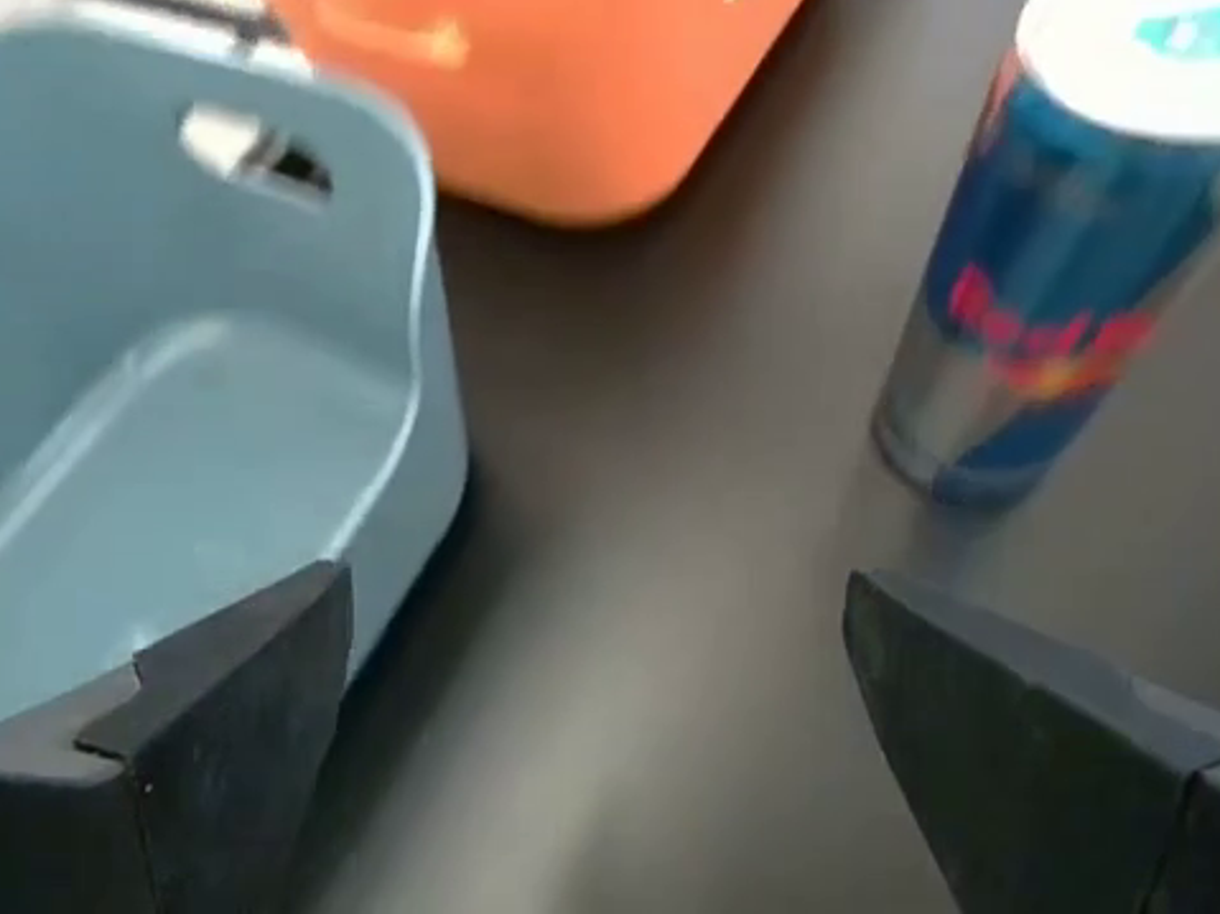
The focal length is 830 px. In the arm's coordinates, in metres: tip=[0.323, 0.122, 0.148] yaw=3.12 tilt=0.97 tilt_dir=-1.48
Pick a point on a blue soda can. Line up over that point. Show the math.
Blue soda can: pixel (1162, 95)
Going straight down, the gripper lands at: (654, 823)
Offset right in the picture ≈ 0.100 m
Offset up in the picture ≈ 0.082 m
Picture right, in the arm's axes = (cos(yaw), sin(yaw)) = (cos(3.12), sin(3.12)) = (-1.000, 0.022)
Picture up, in the arm's axes = (-sin(yaw), cos(yaw)) = (-0.022, -1.000)
Move = offset right * picture right + offset up * picture up = 0.100 * (-1.000, 0.022) + 0.082 * (-0.022, -1.000) = (-0.102, -0.080) m
Goal = tip + move = (0.323, 0.122) + (-0.102, -0.080) = (0.221, 0.042) m
Distance to move = sqrt((-0.102)^2 + (-0.080)^2) = 0.130 m
Lined up to begin with (within 0.02 m)? 0.130 >= 0.02, so no
